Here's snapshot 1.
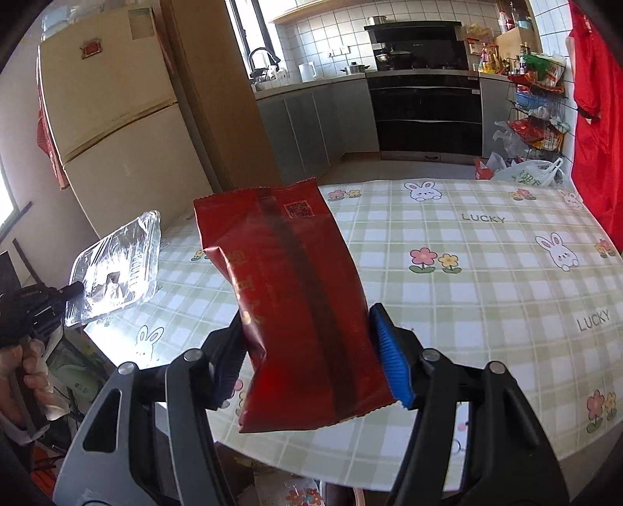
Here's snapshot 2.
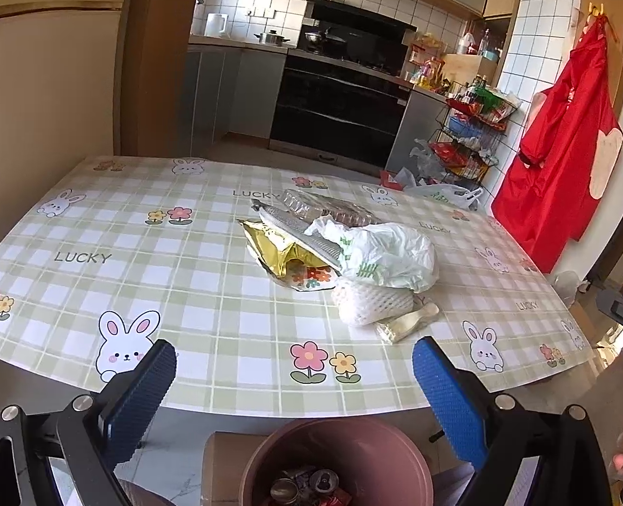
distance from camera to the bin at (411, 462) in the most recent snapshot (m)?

0.343

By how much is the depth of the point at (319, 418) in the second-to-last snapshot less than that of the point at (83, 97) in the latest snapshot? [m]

0.404

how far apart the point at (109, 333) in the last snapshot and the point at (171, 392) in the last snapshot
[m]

0.103

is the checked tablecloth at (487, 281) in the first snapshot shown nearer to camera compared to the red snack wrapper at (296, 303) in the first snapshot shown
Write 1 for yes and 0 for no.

0

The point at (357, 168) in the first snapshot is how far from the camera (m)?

1.876

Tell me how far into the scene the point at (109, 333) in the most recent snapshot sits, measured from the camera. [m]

0.265

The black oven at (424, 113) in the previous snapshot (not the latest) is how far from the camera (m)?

1.519

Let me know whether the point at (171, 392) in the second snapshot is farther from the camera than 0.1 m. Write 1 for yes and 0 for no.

1

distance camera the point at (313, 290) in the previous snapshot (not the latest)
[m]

0.106

